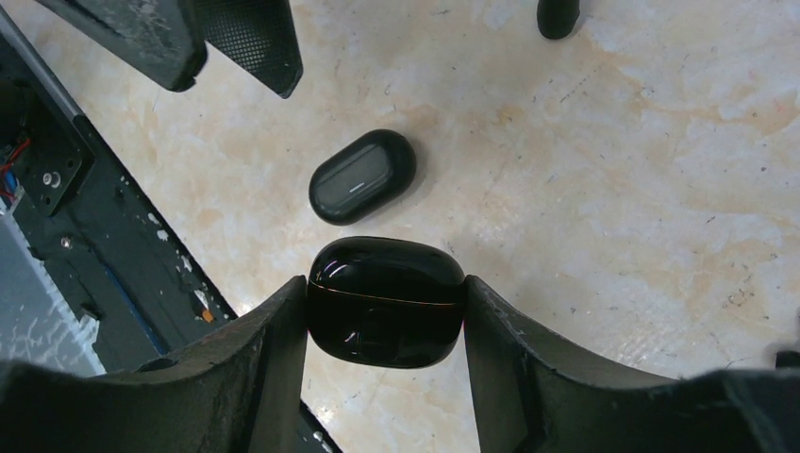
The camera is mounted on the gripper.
- Checking: how far is the glossy black charging case at (387, 293) from my camera right now? A rough figure will do. Reply in plain English.
- Roughly 13 centimetres from the viewpoint.
- Tell me the width of the glossy black charging case at (387, 293) in the real world. A rough figure will do. Reply in plain English.
- I'd say 5 centimetres.
